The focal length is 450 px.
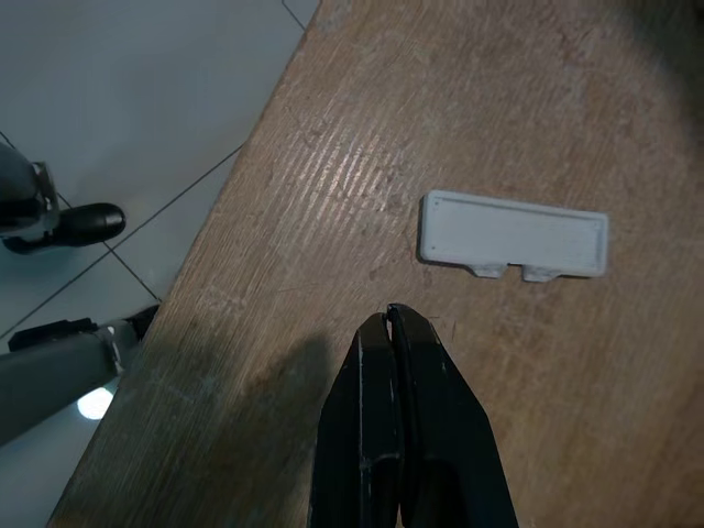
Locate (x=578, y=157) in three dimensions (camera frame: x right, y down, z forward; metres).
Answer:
(0.088, -0.039, 0.178)

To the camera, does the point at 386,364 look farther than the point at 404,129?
No

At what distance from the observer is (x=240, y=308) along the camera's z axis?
0.149 meters

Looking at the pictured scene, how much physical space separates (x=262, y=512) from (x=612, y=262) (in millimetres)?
162

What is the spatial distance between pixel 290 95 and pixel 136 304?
66.2 centimetres

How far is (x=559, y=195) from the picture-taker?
0.175m

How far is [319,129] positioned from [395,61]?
0.128ft

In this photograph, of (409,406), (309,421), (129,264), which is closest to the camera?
(409,406)

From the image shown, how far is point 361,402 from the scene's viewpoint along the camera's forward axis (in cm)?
7.2

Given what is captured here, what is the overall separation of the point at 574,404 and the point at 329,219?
120 mm

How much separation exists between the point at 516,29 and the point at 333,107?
3.19 inches

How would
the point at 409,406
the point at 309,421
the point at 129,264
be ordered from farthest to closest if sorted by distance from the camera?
the point at 129,264
the point at 309,421
the point at 409,406

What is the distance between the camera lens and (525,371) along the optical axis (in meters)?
0.170

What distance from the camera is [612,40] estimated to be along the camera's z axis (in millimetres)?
183

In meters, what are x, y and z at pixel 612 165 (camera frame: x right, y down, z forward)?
(0.104, -0.037, 0.181)

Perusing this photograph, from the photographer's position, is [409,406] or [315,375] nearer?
[409,406]

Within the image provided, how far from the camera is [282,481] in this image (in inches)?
5.90

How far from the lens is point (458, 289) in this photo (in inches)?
6.50

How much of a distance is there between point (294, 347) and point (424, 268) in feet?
0.178

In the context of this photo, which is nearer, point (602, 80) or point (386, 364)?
point (386, 364)

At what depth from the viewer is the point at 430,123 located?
0.544 ft

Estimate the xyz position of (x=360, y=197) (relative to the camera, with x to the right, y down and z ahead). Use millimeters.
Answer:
(1, -21, 159)

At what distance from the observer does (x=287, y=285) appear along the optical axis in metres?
0.152
